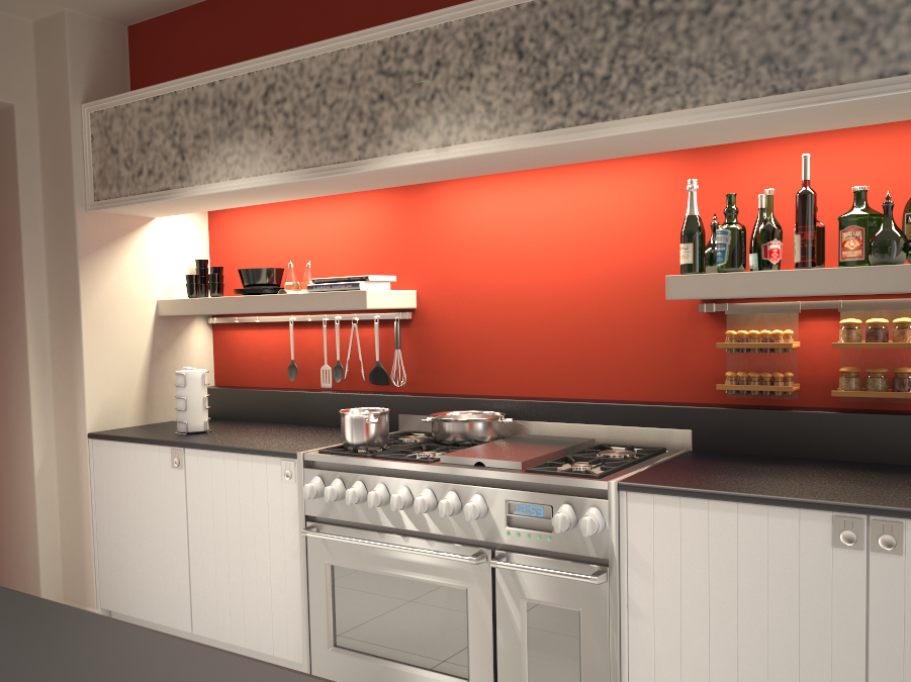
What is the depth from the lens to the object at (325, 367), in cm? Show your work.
Edge pixels: (323, 317), (322, 388)
True size parallel to the image plane ≈ 35.5 cm
Size in the image = √((323 - 322)² + (388 - 317)²) = 71 px
Focal length ≈ 900 px
Distance from the camera = focal length · true size / size in the image = 900 · 35.5 / 71 = 450.0 cm
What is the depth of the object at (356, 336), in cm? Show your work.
Edge pixels: (354, 317), (363, 380)
True size parallel to the image plane ≈ 30.3 cm
Size in the image = √((363 - 354)² + (380 - 317)²) = 64 px
Distance from the camera = focal length · true size / size in the image = 900 · 30.3 / 64 = 426.1 cm
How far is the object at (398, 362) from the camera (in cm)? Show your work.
Edge pixels: (399, 318), (399, 387)
True size parallel to the image plane ≈ 31.9 cm
Size in the image = 387 - 318 = 69 px
Distance from the camera = focal length · true size / size in the image = 900 · 31.9 / 69 = 416.1 cm
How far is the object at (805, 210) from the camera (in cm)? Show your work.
Edge pixels: (806, 153), (805, 268)
True size parallel to the image plane ≈ 37.3 cm
Size in the image = √((806 - 805)² + (268 - 153)²) = 115 px
Distance from the camera = focal length · true size / size in the image = 900 · 37.3 / 115 = 291.9 cm
